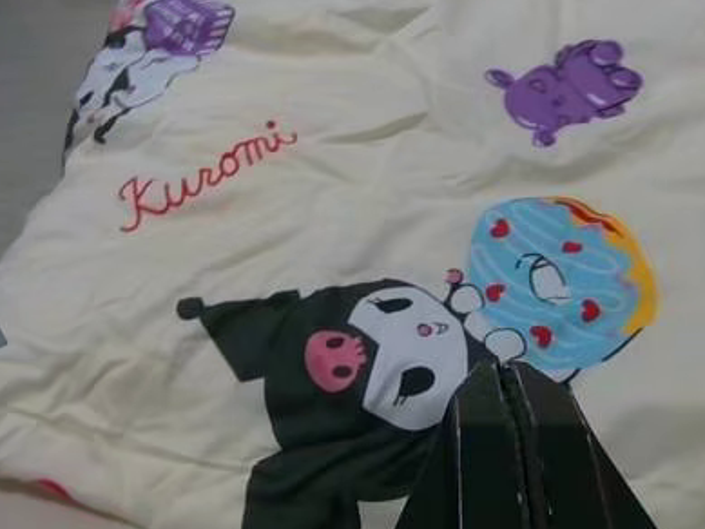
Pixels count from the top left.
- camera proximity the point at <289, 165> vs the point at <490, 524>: The point at <490, 524>
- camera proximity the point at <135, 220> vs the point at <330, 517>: The point at <330, 517>
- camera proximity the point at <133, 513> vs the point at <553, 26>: The point at <133, 513>
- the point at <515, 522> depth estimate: 7.3 centimeters
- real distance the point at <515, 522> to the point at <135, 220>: 52.4 centimeters
